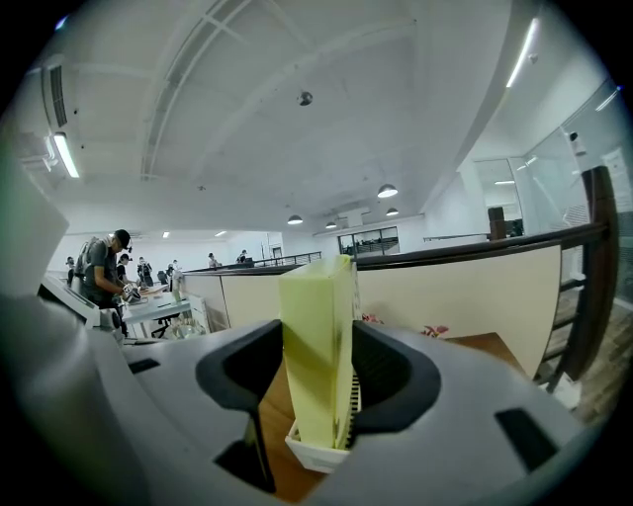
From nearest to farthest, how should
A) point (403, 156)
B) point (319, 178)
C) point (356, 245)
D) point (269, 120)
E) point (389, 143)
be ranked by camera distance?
point (269, 120)
point (389, 143)
point (403, 156)
point (319, 178)
point (356, 245)

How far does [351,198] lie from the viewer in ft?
20.197

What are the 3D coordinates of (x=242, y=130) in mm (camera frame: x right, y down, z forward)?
(-1416, -2267, 2196)

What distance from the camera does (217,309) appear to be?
3.595 ft

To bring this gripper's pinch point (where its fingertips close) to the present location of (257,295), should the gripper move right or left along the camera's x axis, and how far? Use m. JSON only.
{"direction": "left", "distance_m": 0.326}

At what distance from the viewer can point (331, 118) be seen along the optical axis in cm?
223.4

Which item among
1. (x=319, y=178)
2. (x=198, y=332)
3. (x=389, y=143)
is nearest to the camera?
(x=198, y=332)

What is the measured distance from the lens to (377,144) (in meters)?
2.996

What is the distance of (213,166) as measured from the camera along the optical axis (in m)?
2.951

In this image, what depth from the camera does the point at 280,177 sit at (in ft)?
13.572

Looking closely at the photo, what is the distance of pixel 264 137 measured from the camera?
2.520m

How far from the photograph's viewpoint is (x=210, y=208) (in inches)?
145.03

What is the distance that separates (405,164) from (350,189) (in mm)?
2137

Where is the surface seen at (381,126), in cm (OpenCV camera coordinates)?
(132.1, -257.7, 243.8)

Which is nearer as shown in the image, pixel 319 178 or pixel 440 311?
pixel 440 311

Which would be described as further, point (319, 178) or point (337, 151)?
point (319, 178)

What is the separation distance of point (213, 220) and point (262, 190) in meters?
1.912

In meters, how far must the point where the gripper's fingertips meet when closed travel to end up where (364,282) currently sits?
0.411

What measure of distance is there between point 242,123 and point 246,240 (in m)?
5.139

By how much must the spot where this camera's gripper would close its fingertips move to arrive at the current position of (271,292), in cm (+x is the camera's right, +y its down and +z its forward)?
(-22.6, 15.6, 61.3)

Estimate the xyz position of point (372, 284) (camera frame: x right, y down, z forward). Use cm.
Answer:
(17.9, 11.0, 46.6)

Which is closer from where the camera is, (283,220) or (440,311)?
(440,311)

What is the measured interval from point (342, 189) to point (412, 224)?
3335 millimetres

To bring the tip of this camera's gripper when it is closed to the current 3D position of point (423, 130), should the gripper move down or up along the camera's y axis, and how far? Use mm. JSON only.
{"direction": "up", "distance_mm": 2515}

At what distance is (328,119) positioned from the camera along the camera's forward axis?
226.2 cm

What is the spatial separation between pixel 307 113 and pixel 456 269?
310.1 cm

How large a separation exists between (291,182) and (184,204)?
3.178 meters
